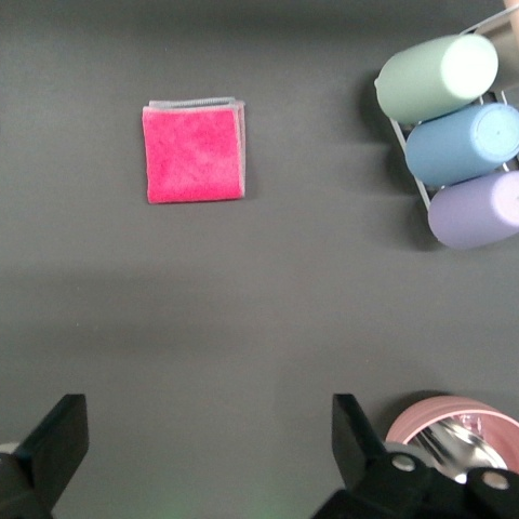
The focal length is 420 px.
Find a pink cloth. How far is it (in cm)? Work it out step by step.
Pixel: (194, 137)
Opposite edges: (192, 102), (197, 200)
Size in the image = sqrt((197 - 192)^2 + (200 - 102)^2) = 98 px
Real size: about 11.8 cm
Distance from the camera = focal length * real size / size in the image = 420 * 11.8 / 98 = 50.6 cm
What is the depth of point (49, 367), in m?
0.596
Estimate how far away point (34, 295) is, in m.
0.571
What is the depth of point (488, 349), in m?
0.581
